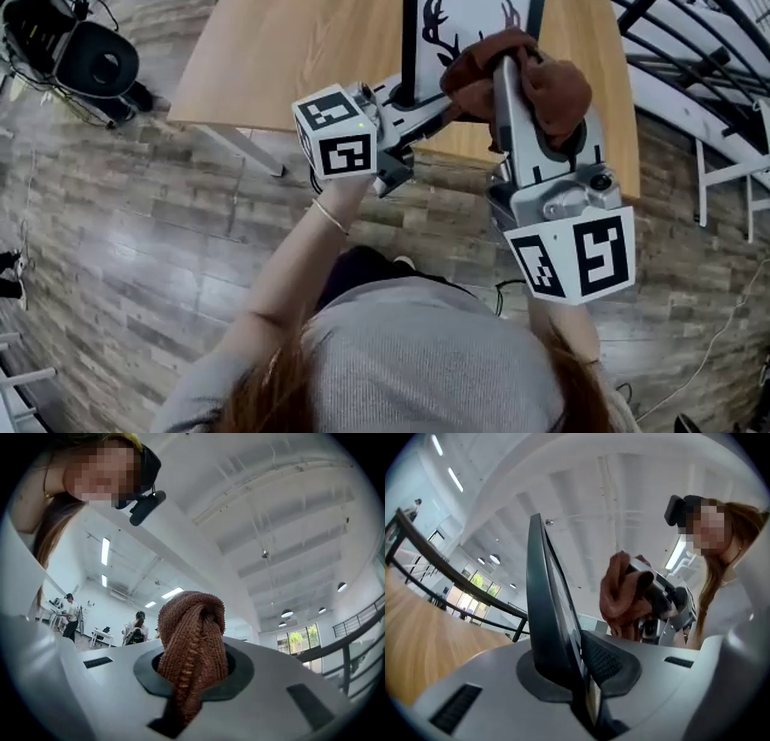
Operator: How far do you reckon the surface at (604, 500) is from the surface at (601, 537) (feet)?
Robot: 3.6 feet.
Operator: So how far away from us is the surface at (518, 539) in this picture (feet)?
Robot: 12.8 feet.
Operator: Checking: how far is the surface at (601, 537) from my camera right now (feet)?
Robot: 8.9 feet.
Operator: Please compare the surface at (620, 513) and the surface at (592, 513) and say which is nearer to the camera.
Robot: The surface at (620, 513).
Operator: Depth check: is the surface at (574, 584) in front of the surface at (604, 500) from the camera's point of view?
Robot: No.
Operator: The surface at (526, 532) — depth (feet)?
Robot: 11.4 feet.
